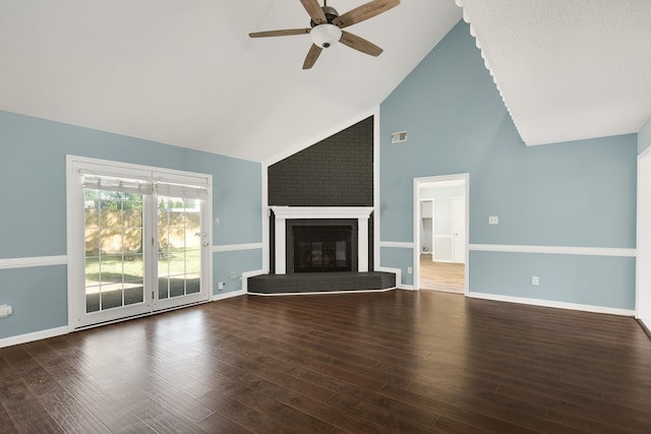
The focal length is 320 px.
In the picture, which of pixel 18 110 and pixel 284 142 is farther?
pixel 284 142

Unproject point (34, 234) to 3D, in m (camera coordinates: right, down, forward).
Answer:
(-3.11, 0.18, 3.39)

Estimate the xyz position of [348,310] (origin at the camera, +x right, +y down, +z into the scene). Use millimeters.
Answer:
(322, 1318, 4477)

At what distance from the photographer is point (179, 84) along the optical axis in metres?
3.74

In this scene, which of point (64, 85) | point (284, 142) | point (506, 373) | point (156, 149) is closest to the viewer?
point (506, 373)

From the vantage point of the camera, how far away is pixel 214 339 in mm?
3371

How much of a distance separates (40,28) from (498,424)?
4.55m

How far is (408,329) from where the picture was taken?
12.0 ft

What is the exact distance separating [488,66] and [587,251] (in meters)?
3.40

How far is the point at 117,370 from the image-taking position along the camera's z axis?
8.78ft

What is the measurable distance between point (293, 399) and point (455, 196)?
28.5ft

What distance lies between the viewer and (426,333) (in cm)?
351

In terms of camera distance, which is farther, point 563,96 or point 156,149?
point 156,149

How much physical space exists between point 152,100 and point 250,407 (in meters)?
3.51

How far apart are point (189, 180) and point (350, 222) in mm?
2919

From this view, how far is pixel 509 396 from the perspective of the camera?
222cm

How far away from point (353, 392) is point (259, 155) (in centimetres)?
441

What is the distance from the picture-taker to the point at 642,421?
1.94 metres

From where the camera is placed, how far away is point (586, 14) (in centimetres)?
177

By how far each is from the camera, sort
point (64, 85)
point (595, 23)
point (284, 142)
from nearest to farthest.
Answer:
point (595, 23) < point (64, 85) < point (284, 142)

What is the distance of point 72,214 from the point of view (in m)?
3.67

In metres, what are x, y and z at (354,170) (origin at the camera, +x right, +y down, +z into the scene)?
(0.57, -0.91, 6.20)

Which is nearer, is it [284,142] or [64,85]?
[64,85]
